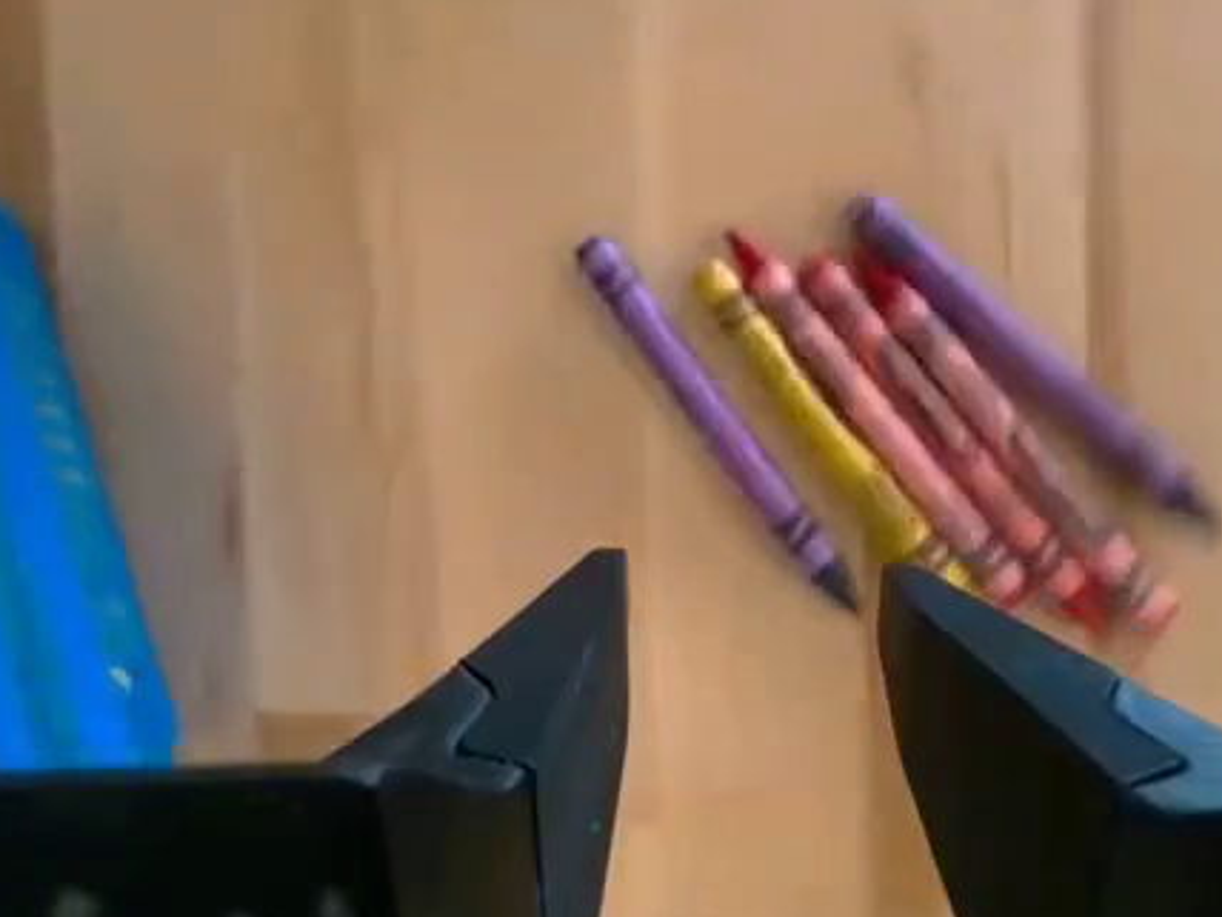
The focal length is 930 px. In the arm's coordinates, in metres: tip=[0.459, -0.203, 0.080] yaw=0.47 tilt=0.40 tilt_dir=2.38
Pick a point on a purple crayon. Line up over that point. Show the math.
Purple crayon: pixel (606, 267)
Where the gripper would land: (797, 538)
Gap right in the picture ≈ -0.038 m
Gap up in the picture ≈ 0.055 m
Picture right, in the arm's axes = (cos(yaw), sin(yaw)) = (cos(0.47), sin(0.47)) = (0.892, 0.453)
Picture up, in the arm's axes = (-sin(yaw), cos(yaw)) = (-0.453, 0.892)
Move = gap right · picture right + gap up · picture up = -0.038 · (0.892, 0.453) + 0.055 · (-0.453, 0.892) = (-0.059, 0.032) m
Goal = tip + move = (0.459, -0.203) + (-0.059, 0.032) = (0.400, -0.171) m
Length of the move = √((-0.059)² + 0.032²) = 0.067 m
Lined up already (within 0.02 m)? 0.067 ≥ 0.02, so no
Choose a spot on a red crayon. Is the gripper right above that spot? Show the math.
Red crayon: pixel (829, 284)
Where the gripper would land: (797, 538)
Gap right in the picture ≈ 0.007 m
Gap up in the picture ≈ 0.050 m
Picture right, in the arm's axes = (cos(yaw), sin(yaw)) = (cos(0.47), sin(0.47)) = (0.892, 0.453)
Picture up, in the arm's axes = (-sin(yaw), cos(yaw)) = (-0.453, 0.892)
Move = gap right · picture right + gap up · picture up = 0.007 · (0.892, 0.453) + 0.050 · (-0.453, 0.892) = (-0.016, 0.048) m
Goal = tip + move = (0.459, -0.203) + (-0.016, 0.048) = (0.443, -0.155) m
Length of the move = √((-0.016)² + 0.048²) = 0.051 m
Lined up (within 0.02 m)? 0.051 ≥ 0.02, so no
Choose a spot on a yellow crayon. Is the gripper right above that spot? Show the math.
Yellow crayon: pixel (906, 541)
Where the gripper would land: (797, 538)
Gap right in the picture ≈ 0.021 m
Gap up in the picture ≈ 0.000 m
Picture right, in the arm's axes = (cos(yaw), sin(yaw)) = (cos(0.47), sin(0.47)) = (0.892, 0.453)
Picture up, in the arm's axes = (-sin(yaw), cos(yaw)) = (-0.453, 0.892)
Move = gap right · picture right + gap up · picture up = 0.021 · (0.892, 0.453) + 0.000 · (-0.453, 0.892) = (0.019, 0.010) m
Goal = tip + move = (0.459, -0.203) + (0.019, 0.010) = (0.478, -0.193) m
Length of the move = √(0.019² + 0.010²) = 0.021 m
Lined up (within 0.02 m)? 0.021 ≥ 0.02, so no
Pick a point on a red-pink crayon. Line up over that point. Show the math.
Red-pink crayon: pixel (829, 361)
Where the gripper would land: (797, 538)
Gap right in the picture ≈ 0.006 m
Gap up in the picture ≈ 0.035 m
Picture right, in the arm's axes = (cos(yaw), sin(yaw)) = (cos(0.47), sin(0.47)) = (0.892, 0.453)
Picture up, in the arm's axes = (-sin(yaw), cos(yaw)) = (-0.453, 0.892)
Move = gap right · picture right + gap up · picture up = 0.006 · (0.892, 0.453) + 0.035 · (-0.453, 0.892) = (-0.011, 0.034) m
Goal = tip + move = (0.459, -0.203) + (-0.011, 0.034) = (0.448, -0.169) m
Length of the move = √((-0.011)² + 0.034²) = 0.036 m
Lined up already (within 0.02 m)? 0.036 ≥ 0.02, so no
